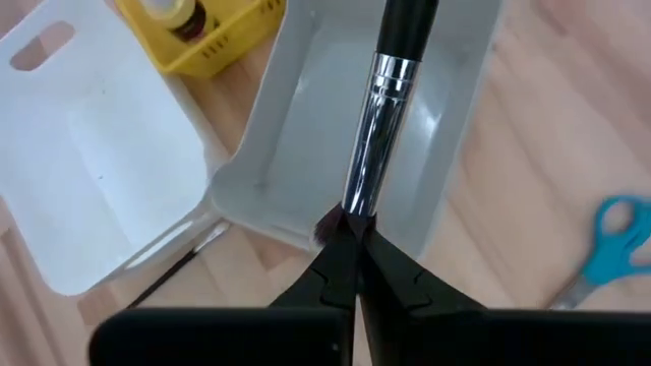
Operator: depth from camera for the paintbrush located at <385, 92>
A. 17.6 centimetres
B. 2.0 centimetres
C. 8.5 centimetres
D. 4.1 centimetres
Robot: C
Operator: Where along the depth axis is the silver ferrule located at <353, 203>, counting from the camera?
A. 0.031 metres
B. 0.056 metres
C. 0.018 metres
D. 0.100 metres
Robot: D
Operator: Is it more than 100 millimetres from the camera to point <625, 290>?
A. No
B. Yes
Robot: B
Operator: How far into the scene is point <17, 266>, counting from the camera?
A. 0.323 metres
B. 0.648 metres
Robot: A
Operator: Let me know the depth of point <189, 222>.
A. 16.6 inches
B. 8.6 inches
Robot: B
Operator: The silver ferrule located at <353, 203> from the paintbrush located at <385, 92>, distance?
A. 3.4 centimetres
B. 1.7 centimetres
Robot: A
